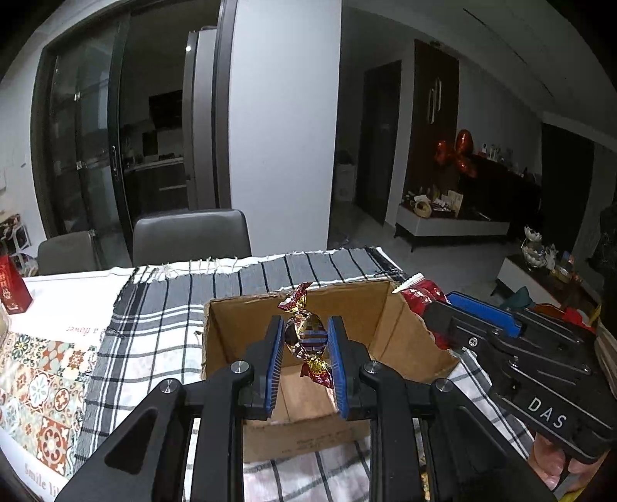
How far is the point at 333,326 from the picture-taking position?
4.32 inches

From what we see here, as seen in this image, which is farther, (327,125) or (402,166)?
(402,166)

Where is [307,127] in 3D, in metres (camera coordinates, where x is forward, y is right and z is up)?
(1.141, 0.009, 0.734)

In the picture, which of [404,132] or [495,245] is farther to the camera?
[495,245]

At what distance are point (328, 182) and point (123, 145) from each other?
3330mm

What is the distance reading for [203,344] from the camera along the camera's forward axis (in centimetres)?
19.0

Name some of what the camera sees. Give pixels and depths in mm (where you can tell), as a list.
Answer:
- foil-wrapped twist candy (307,336): 122 mm
- red gift box (12,288)
- red packet (422,295): 131 mm
- open cardboard box (382,328): 321 mm
- checked cloth (154,328): 377 mm

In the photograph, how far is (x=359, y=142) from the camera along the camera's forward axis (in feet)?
10.262

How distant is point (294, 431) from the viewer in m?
0.146

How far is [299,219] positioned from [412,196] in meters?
1.445

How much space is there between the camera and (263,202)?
1317 millimetres

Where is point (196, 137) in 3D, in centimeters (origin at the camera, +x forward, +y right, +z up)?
(118.8, -66.3, 75.8)

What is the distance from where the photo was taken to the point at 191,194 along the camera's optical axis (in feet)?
4.670

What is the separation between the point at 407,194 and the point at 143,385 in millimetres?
2610

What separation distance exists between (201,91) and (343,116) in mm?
2604

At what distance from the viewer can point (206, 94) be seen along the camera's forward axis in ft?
3.322

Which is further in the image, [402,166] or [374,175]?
[374,175]

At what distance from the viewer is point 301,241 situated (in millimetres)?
1510
